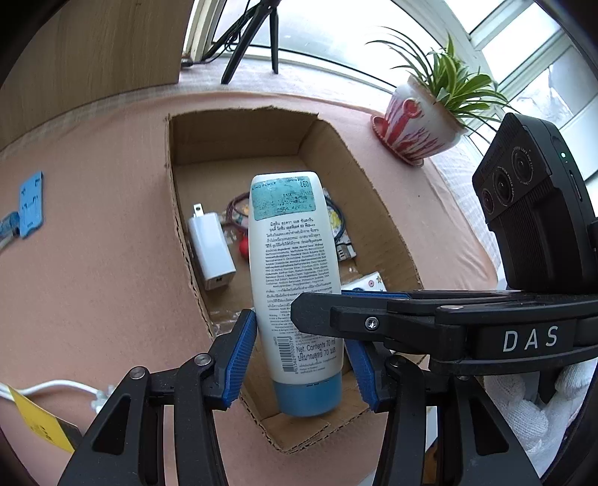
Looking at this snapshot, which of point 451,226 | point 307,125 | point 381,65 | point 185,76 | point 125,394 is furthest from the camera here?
point 381,65

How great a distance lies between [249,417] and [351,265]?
181mm

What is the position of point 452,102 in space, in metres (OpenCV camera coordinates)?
(0.275, -0.271, 0.279)

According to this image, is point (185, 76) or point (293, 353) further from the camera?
point (185, 76)

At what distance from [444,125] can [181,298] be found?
0.47m

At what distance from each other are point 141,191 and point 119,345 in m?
0.14

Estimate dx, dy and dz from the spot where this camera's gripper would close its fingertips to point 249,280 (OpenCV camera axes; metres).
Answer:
(-0.042, -0.012, 0.064)

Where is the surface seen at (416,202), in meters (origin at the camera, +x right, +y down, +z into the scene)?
(0.214, -0.094, 0.376)

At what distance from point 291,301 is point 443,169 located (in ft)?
2.15

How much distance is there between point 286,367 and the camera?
10.5 cm

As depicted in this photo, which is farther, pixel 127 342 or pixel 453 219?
pixel 453 219

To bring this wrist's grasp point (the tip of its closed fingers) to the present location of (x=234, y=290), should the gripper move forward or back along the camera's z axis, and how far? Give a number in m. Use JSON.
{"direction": "forward", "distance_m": 0.057}

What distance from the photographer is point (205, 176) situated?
0.21 m

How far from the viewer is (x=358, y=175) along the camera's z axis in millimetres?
225

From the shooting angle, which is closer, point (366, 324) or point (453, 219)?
point (366, 324)

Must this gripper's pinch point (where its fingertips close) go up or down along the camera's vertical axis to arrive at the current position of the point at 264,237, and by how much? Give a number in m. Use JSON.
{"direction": "up", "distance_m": 0.042}

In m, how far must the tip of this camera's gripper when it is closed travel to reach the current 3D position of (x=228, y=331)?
0.08

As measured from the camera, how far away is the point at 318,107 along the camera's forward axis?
0.36 m

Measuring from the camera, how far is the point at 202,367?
0.229 feet

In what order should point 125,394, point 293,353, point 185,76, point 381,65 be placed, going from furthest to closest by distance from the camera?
point 381,65
point 185,76
point 293,353
point 125,394

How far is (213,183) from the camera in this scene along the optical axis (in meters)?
0.21

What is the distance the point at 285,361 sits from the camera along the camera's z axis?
0.342 feet

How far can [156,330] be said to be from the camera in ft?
0.49

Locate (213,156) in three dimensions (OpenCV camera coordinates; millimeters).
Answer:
(-90, -102, 217)

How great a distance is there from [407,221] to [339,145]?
178mm

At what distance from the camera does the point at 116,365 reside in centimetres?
12.3

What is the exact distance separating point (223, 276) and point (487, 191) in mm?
186
